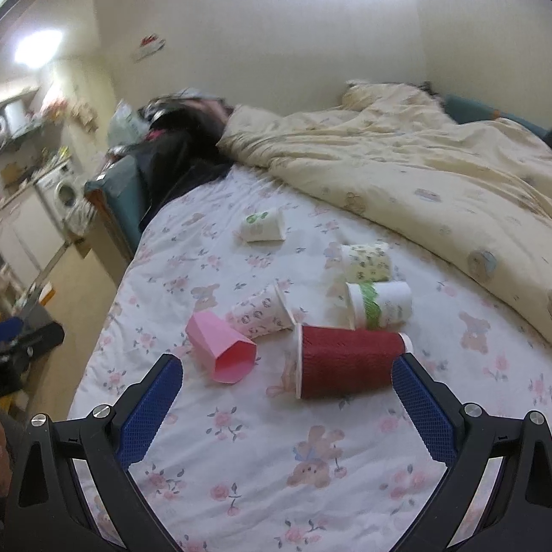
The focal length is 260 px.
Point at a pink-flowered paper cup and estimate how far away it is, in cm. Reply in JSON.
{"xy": [261, 314], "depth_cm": 33.1}
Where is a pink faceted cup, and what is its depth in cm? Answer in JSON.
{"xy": [223, 350], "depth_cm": 28.5}
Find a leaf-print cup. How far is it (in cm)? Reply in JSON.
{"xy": [367, 261], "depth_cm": 36.3}
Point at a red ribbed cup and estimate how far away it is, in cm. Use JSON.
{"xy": [348, 361], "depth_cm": 25.1}
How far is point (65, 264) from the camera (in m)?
1.738
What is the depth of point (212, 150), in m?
1.048
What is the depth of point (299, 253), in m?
0.491
